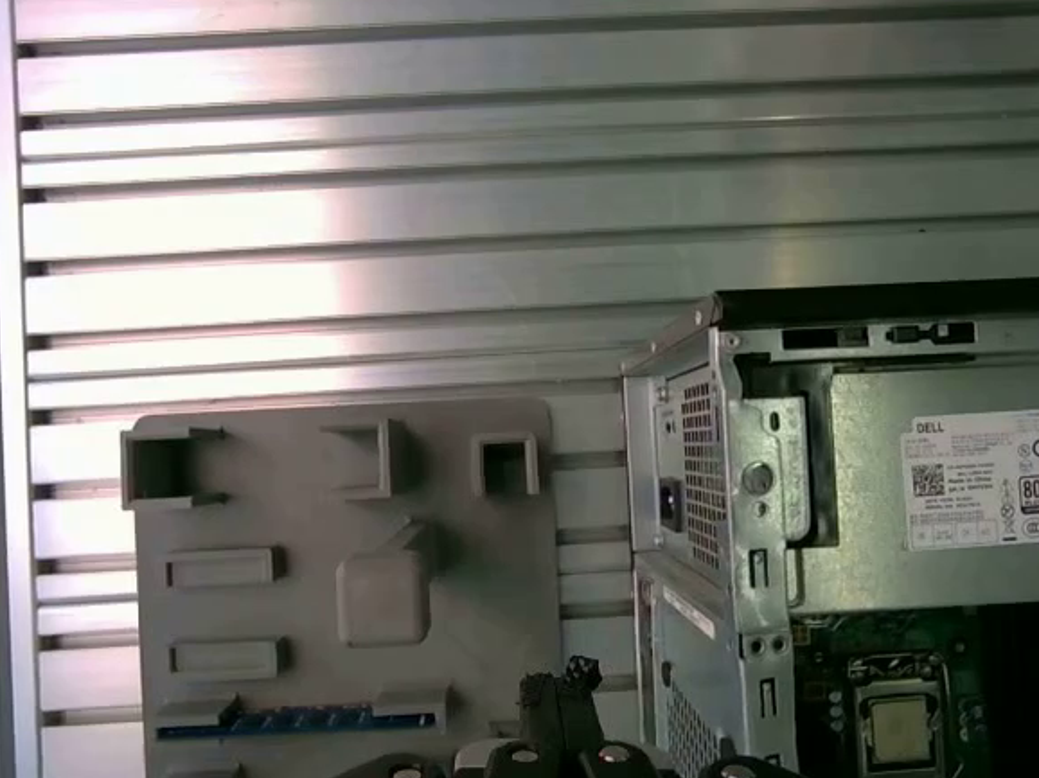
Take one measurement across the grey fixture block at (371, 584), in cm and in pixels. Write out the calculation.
Real span: about 3.0 cm
Edges: (337, 584), (428, 584)
Span in the image = 428 - 337 = 91 px
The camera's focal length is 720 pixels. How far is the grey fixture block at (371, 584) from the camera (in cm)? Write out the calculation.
Depth = focal length * real span / span in the image = 720 * 3.0 / 91 = 23.7 cm
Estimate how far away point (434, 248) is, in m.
0.384
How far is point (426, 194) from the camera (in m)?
0.385
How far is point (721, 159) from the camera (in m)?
0.388
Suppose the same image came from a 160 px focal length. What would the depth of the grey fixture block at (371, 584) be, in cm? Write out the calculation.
Depth = focal length * real span / span in the image = 160 * 3.0 / 91 = 5.3 cm
